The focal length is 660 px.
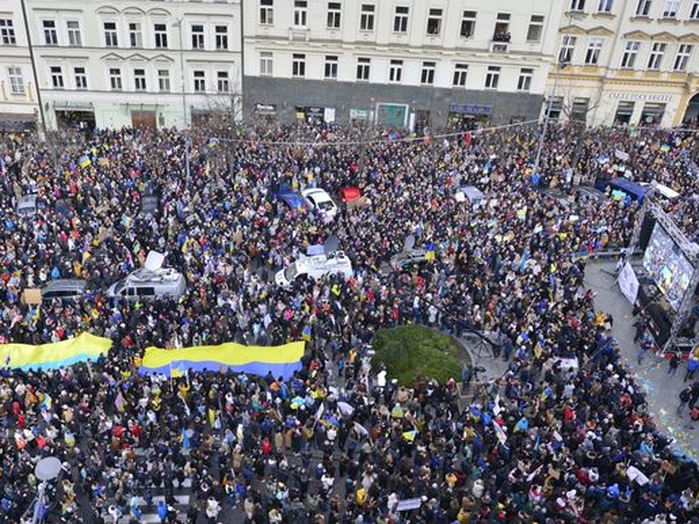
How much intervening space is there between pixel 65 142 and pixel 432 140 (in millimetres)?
22086

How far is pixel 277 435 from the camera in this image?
19.8 m

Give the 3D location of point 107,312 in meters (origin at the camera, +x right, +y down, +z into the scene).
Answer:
(-8.94, 1.85, 24.23)

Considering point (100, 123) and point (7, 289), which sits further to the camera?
point (100, 123)

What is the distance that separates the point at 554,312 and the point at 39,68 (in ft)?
112

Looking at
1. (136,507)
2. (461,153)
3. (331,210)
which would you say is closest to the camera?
(136,507)

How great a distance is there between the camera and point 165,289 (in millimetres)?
25529

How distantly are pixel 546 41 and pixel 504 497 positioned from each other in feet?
108

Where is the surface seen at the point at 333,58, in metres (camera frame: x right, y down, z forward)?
(-1.02, -13.24, 43.21)

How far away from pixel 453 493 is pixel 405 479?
4.87 ft

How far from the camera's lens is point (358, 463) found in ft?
63.3

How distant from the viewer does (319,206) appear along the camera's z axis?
32.8 metres

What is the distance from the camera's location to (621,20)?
42.7 m

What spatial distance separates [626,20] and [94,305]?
36714 mm

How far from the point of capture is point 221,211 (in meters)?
31.6

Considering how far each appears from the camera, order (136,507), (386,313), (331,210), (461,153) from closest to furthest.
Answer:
(136,507) < (386,313) < (331,210) < (461,153)

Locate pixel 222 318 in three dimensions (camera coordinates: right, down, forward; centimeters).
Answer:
(-461, 207, 2397)

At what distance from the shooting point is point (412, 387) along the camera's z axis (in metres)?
22.1

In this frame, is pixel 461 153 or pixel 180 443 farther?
pixel 461 153

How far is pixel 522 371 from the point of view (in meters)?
22.1

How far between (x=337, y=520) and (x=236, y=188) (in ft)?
66.0

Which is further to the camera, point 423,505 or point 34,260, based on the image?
point 34,260

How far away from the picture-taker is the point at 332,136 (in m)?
40.6
